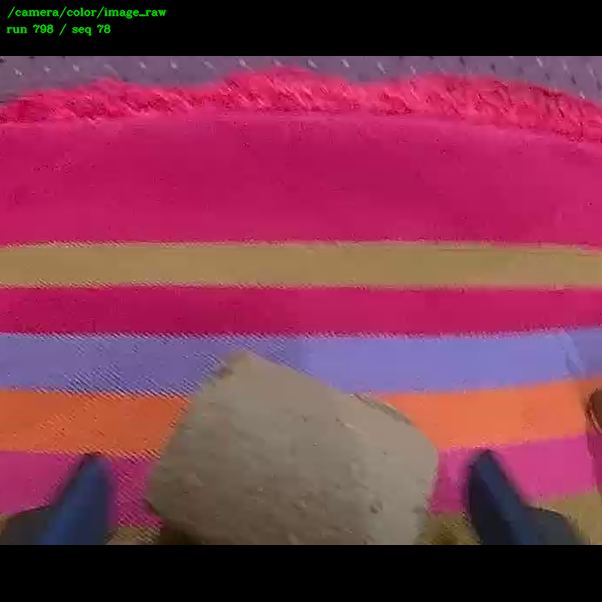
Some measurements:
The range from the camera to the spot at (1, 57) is 0.659 metres.
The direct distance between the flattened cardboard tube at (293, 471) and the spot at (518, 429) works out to 0.072 metres.
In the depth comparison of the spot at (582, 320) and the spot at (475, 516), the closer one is the spot at (475, 516).
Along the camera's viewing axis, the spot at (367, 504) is 0.100 metres out.
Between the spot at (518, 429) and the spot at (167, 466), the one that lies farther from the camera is the spot at (518, 429).
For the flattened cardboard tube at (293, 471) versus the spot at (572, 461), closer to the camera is the flattened cardboard tube at (293, 471).
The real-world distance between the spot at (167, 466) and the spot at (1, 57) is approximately 0.807 metres.
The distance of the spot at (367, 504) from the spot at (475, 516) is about 0.024 metres.
